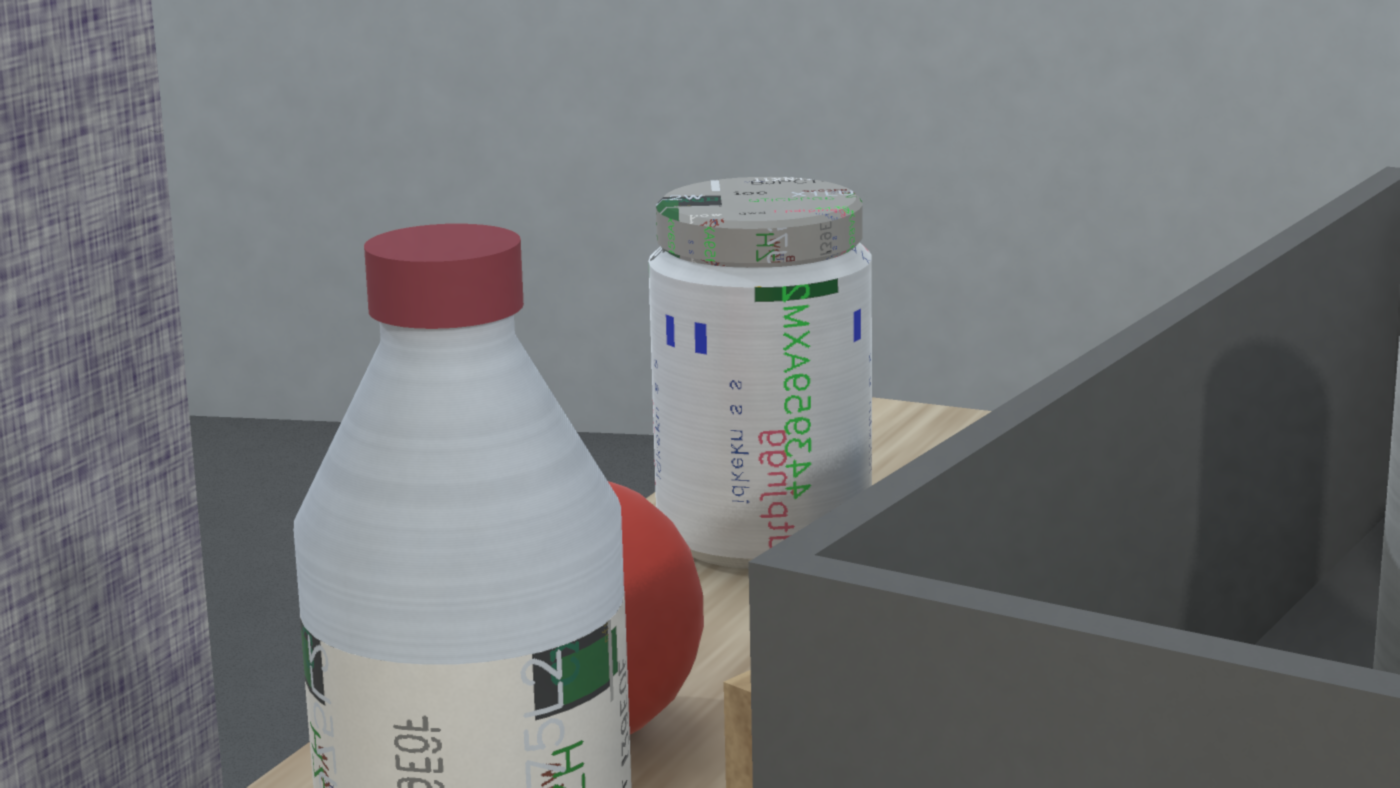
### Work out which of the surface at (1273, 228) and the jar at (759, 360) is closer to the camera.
the jar at (759, 360)

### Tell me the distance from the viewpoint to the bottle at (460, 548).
The bottle at (460, 548) sits about 45.8 centimeters away.

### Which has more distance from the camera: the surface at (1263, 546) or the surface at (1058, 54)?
The surface at (1058, 54) sits farther back.

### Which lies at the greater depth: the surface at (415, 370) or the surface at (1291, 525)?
The surface at (1291, 525).

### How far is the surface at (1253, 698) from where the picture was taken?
It's about 42.8 centimeters away.

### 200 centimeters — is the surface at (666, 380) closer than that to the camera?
Yes

